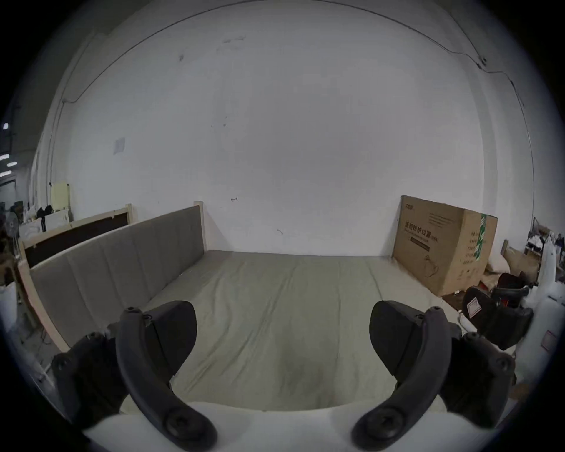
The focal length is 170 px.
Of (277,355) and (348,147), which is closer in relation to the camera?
(277,355)

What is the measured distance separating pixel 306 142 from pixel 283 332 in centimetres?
107.7

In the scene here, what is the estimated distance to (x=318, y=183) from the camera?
3.573 feet

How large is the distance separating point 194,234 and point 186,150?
64.5cm

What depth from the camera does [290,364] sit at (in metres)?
0.389

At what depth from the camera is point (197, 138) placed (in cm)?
102.8

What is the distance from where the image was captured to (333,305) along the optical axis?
0.655 m

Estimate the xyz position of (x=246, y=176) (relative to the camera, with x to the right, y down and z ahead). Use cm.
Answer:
(-24.7, -34.7, 109.5)

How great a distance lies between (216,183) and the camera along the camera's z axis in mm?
1113

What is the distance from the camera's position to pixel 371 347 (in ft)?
1.371

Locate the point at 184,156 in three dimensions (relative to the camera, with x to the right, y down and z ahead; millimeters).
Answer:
(-745, -537, 1063)

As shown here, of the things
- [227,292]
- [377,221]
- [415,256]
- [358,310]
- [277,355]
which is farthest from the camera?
[377,221]

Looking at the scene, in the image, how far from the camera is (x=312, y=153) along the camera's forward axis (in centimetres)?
103.8

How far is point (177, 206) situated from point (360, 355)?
144.9 cm

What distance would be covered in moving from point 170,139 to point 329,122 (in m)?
1.218

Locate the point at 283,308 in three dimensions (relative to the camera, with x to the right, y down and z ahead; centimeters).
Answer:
(0.3, 34.1, 64.4)

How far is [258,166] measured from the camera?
107.7cm

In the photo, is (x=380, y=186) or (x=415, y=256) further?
(x=380, y=186)

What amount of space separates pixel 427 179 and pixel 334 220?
2.977 ft

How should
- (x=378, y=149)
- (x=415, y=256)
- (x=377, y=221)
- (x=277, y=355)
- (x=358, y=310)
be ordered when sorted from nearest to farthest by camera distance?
(x=277, y=355) → (x=358, y=310) → (x=415, y=256) → (x=378, y=149) → (x=377, y=221)

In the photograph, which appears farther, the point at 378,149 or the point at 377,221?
the point at 377,221

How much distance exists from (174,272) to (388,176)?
1.542 m

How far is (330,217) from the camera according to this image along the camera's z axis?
1.142m
